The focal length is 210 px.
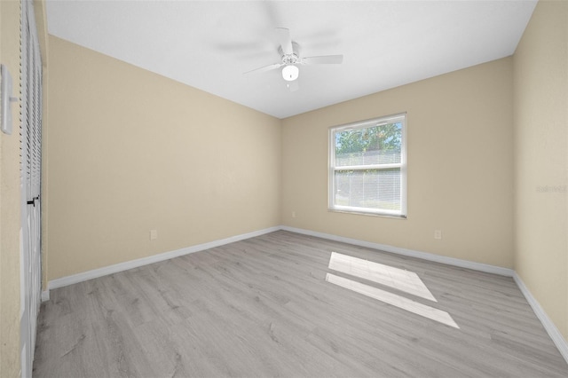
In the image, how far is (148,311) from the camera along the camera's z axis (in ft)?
5.87

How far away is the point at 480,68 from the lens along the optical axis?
8.59 ft

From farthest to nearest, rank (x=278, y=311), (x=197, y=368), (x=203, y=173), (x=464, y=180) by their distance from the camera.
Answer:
(x=203, y=173), (x=464, y=180), (x=278, y=311), (x=197, y=368)

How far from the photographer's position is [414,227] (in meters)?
3.12

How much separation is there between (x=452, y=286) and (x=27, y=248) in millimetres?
3406

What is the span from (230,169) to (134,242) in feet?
5.95

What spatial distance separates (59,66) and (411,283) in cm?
439

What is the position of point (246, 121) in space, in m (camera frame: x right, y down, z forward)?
(-0.74, -1.34, 4.11)

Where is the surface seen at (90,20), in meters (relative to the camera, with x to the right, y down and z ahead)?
(-1.82, -1.58, 1.96)

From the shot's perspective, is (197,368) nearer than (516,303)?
Yes

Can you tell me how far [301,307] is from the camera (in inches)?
73.1

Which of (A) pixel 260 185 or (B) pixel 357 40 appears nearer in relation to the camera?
(B) pixel 357 40

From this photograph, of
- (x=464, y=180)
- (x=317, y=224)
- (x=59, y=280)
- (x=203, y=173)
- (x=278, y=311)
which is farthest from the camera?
(x=317, y=224)

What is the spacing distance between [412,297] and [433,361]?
2.54 ft

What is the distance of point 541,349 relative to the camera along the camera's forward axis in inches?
54.7

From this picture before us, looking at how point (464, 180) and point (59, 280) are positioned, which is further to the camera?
point (464, 180)

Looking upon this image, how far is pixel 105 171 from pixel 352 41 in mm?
3173

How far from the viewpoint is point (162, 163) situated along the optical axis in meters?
2.96

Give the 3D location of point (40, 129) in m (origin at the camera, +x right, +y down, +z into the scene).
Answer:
(-2.19, -0.53, 1.88)

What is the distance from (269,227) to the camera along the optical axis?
464cm

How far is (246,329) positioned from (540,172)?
275 cm

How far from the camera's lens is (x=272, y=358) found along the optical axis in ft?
4.34

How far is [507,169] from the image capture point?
249cm
